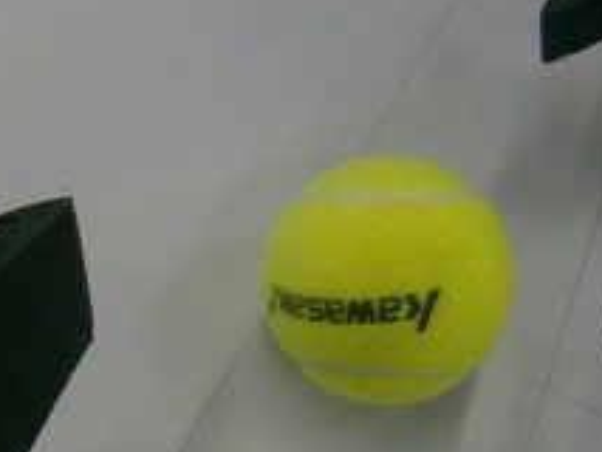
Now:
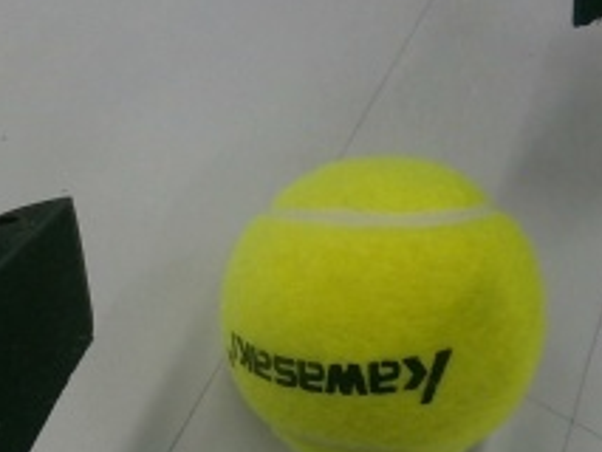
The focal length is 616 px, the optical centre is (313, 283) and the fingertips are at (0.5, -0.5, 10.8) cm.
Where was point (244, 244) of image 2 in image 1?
[282, 220]
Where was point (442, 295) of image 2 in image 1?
[433, 249]
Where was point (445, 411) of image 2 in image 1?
[435, 338]
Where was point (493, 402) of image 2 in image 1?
[472, 335]
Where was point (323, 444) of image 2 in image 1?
[342, 370]
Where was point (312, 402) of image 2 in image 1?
[335, 332]
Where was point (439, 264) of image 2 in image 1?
[431, 227]
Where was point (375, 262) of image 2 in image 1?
[383, 225]
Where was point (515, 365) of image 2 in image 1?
[489, 307]
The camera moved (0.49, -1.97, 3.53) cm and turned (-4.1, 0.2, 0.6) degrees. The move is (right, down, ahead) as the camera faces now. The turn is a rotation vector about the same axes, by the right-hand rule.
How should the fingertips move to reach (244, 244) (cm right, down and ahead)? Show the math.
Same point in image 1: (282, 220)
Lens distortion: small
Without the rotation = (282, 220) rotated by (4.1, -0.2, -0.6) degrees = (279, 175)
Parallax in y = 175 - 244 = -69 px
Pixels from centre = 175 - 283 = -108 px
Depth = (focal length * move down - pixels from centre * move ahead) / parallax = (616 * (-1.97) - (-108) * 3.53) / (-69) = (-1213.52 - (-381.24)) / (-69) = -832.28 / (-69) = 12.1 cm
Right of the camera = (x - centre x) * depth / focal length = (244 - 313) * 12.1 / 616 = -1.4 cm
Down from the camera = (y - centre y) * depth / focal length = (244 - 283) * 12.1 / 616 = -0.8 cm
From the fingertips = (right, down, depth) - fingertips = (-1.4, -0.8, 12.1) - (0.5, -0.5, 10.8) = (-1.9, -0.3, 1.3) cm
Between the fingers? maybe
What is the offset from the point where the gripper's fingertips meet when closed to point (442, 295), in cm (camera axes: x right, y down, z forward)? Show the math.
Same point in image 1: (433, 249)
Lens distortion: small
Without the rotation = (433, 249) rotated by (4.1, -0.2, -0.6) degrees = (431, 203)
Parallax in y = 203 - 295 = -92 px
Pixels from centre = 203 - 283 = -80 px
Depth = (focal length * move down - pixels from centre * move ahead) / parallax = (616 * (-1.97) - (-80) * 3.53) / (-92) = (-1213.52 - (-282.4)) / (-92) = -931.12 / (-92) = 10.1 cm
Right of the camera = (x - centre x) * depth / focal length = (442 - 313) * 10.1 / 616 = 2.1 cm
Down from the camera = (y - centre y) * depth / focal length = (295 - 283) * 10.1 / 616 = 0.2 cm
From the fingertips = (right, down, depth) - fingertips = (2.1, 0.2, 10.1) - (0.5, -0.5, 10.8) = (1.6, 0.7, -0.7) cm
Between the fingers? yes
